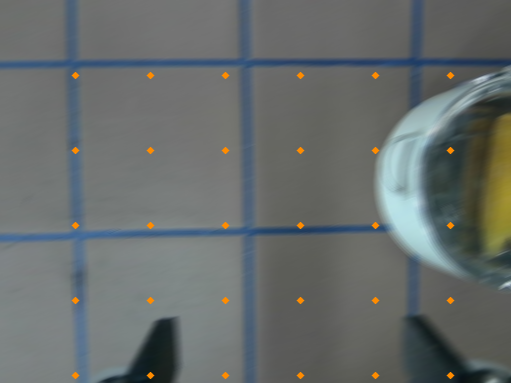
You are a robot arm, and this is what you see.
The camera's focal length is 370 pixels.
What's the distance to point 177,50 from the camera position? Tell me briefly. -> Maybe 51.6 cm.
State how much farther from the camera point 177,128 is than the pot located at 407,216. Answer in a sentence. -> Point 177,128 sits 8.7 cm further back.
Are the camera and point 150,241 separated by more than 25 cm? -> yes
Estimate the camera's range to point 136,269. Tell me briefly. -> Estimated at 52.7 cm.
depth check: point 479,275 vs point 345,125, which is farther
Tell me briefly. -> point 345,125
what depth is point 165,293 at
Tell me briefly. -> About 53.0 cm.
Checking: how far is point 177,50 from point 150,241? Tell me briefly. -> Around 27.1 cm.
